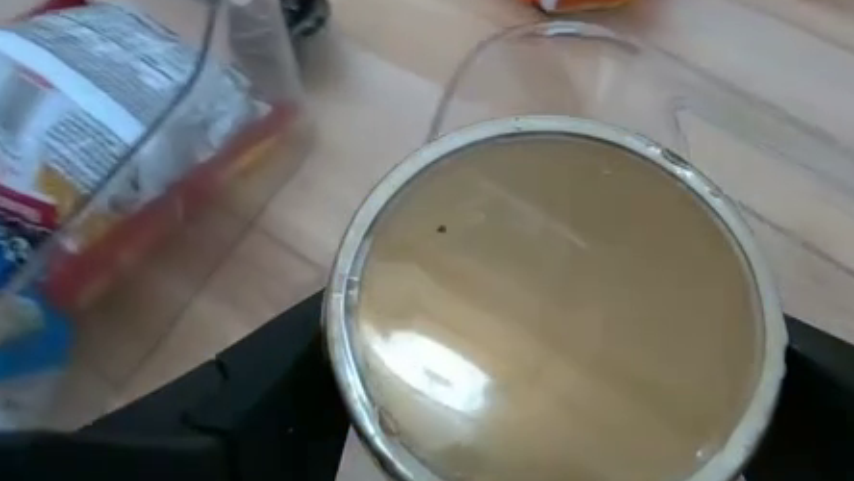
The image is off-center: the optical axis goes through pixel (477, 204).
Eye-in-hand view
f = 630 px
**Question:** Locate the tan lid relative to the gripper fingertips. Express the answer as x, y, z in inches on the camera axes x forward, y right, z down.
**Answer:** (-1.0, 0.0, -0.1)

